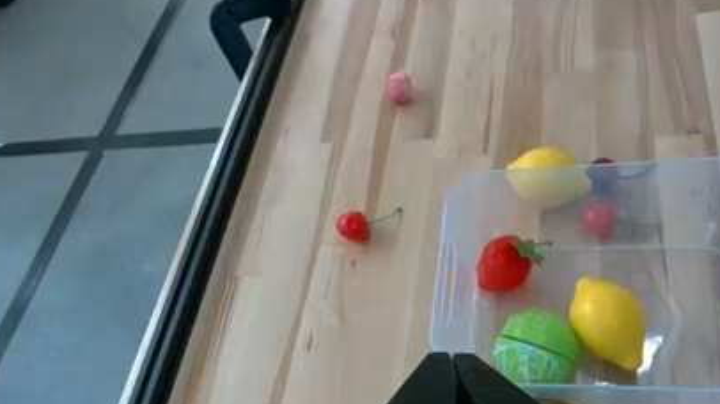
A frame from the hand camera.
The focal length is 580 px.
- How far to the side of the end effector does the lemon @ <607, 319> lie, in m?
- 0.111 metres right, approximately.
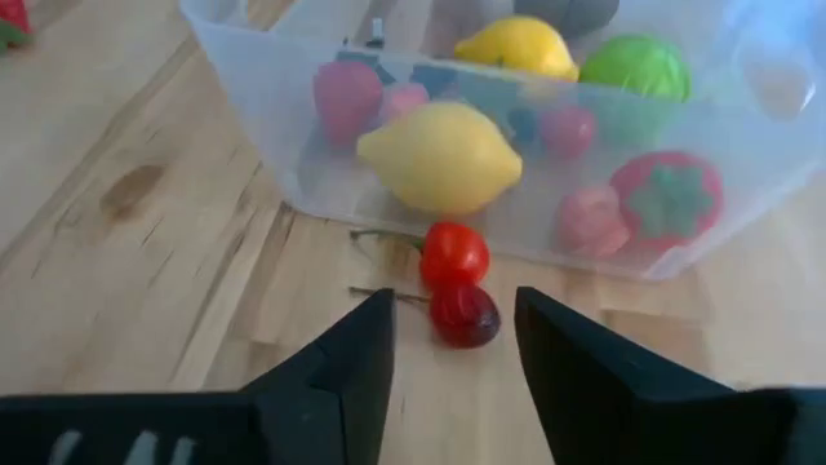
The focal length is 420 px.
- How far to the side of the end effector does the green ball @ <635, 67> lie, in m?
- 0.087 metres right, approximately.
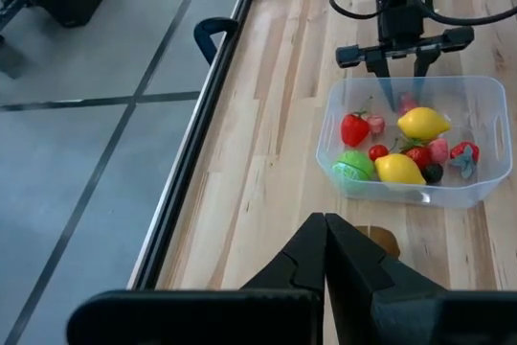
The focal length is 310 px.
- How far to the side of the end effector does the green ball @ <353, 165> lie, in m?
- 0.054 metres right, approximately.
